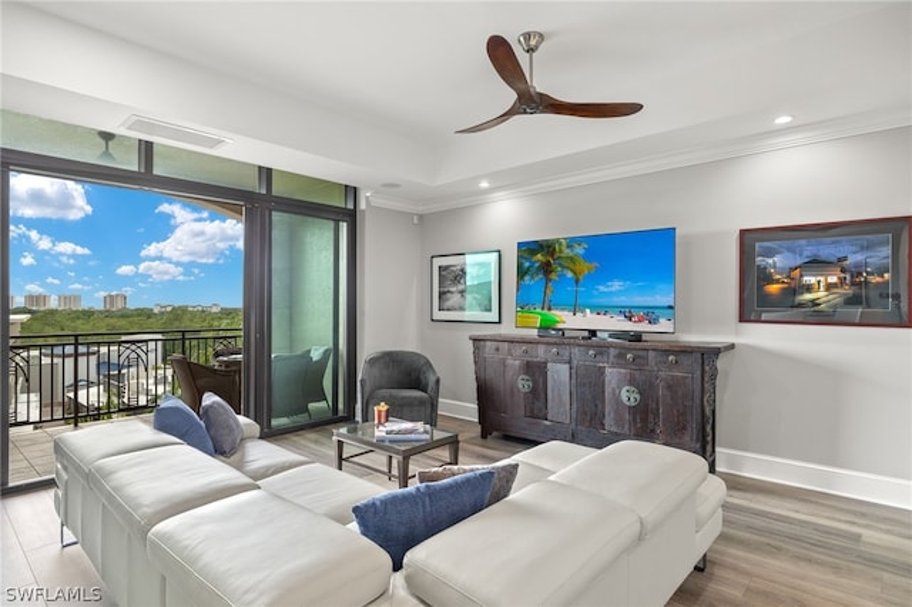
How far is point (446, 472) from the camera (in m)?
1.605
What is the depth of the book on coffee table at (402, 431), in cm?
312.3
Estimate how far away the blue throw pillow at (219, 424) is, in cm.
272.1
